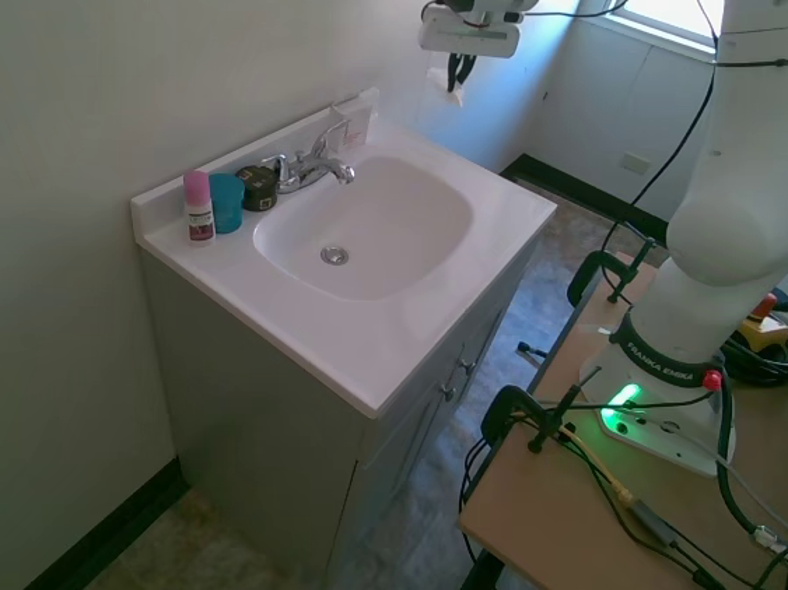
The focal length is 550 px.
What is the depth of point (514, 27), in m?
1.063
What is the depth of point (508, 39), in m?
1.090
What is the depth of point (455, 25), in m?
1.062
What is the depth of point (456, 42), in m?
1.088
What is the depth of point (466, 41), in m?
1.087
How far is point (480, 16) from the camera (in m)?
1.024
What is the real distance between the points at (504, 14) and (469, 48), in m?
0.092
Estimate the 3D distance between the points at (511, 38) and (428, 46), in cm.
16.3
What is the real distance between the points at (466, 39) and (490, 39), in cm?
4.8
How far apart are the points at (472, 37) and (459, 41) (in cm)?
2.5
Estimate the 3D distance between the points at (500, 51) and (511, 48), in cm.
2.2
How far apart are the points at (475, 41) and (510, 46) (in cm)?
7.4
